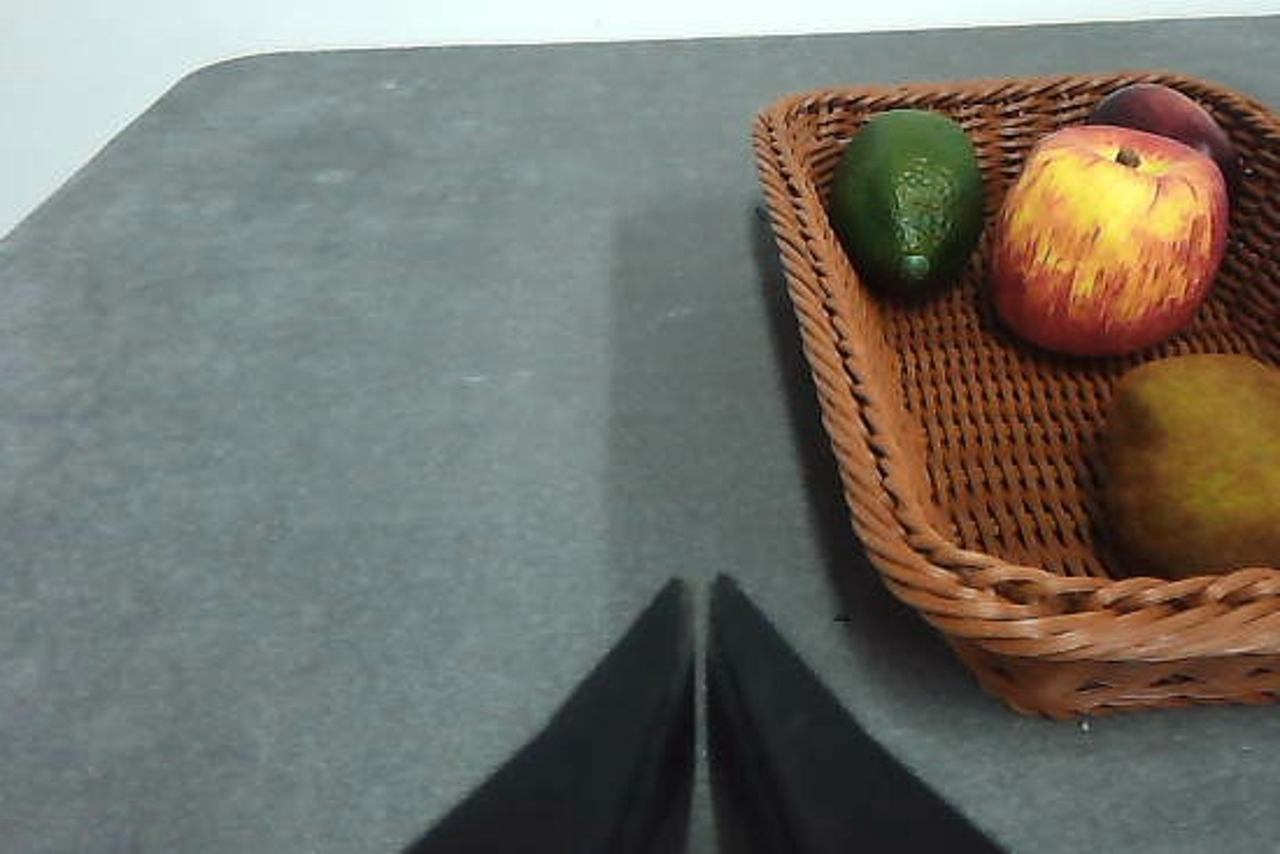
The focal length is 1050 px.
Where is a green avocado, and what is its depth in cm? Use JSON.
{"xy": [911, 194], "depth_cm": 36.1}
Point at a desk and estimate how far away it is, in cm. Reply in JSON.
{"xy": [333, 445], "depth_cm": 33.6}
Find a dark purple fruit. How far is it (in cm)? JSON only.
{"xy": [1162, 115], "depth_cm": 36.9}
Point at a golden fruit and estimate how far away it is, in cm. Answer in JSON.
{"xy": [1227, 464], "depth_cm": 24.3}
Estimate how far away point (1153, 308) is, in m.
0.321
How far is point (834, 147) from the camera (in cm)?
41.5
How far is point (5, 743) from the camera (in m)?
0.245
